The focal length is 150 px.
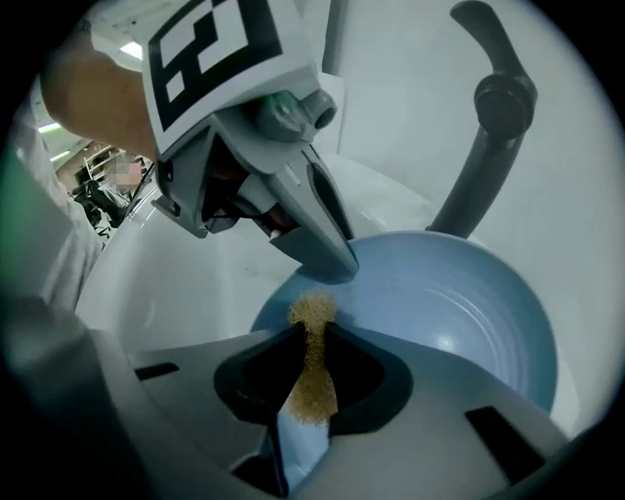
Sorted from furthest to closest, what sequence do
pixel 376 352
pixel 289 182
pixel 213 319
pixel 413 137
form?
pixel 413 137, pixel 213 319, pixel 289 182, pixel 376 352

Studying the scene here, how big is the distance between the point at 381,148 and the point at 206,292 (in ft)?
1.36

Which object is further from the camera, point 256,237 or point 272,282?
point 256,237

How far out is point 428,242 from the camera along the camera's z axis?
0.293 feet

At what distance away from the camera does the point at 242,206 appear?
3.54 inches

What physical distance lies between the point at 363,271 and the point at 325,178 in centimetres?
8.8

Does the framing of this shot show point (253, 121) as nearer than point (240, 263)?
Yes

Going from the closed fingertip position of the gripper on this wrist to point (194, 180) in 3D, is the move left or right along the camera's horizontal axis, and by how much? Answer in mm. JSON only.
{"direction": "left", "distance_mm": 54}

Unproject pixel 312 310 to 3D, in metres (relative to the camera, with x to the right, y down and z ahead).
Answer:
(-0.001, 0.040, 0.094)

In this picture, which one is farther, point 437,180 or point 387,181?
point 387,181

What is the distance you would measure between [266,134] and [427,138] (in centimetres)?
27.3

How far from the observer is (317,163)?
121mm

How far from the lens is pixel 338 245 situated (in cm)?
10.7

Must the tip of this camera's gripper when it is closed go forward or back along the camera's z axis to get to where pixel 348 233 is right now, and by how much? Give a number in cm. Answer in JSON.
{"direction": "forward", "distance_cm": 2.7}

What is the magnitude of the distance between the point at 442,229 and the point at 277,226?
150 mm

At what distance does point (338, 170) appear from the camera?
0.897ft

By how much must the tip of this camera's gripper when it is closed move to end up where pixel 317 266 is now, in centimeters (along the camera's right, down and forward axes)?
(1.0, -4.1, 0.9)

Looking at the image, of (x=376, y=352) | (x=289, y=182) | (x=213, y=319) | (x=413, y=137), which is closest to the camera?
(x=376, y=352)

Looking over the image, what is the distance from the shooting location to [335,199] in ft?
0.43

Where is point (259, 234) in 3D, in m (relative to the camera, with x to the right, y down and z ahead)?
(-0.092, -0.027, 0.237)

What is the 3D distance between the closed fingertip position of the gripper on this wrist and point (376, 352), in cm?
6.7

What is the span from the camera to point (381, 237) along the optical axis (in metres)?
0.10

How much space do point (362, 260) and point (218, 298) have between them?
194 mm

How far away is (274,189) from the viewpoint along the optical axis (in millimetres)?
70

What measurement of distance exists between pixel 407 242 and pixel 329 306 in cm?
7.3

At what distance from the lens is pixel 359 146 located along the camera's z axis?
0.31 metres

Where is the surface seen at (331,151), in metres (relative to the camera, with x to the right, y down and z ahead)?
(0.050, -0.286, 0.378)
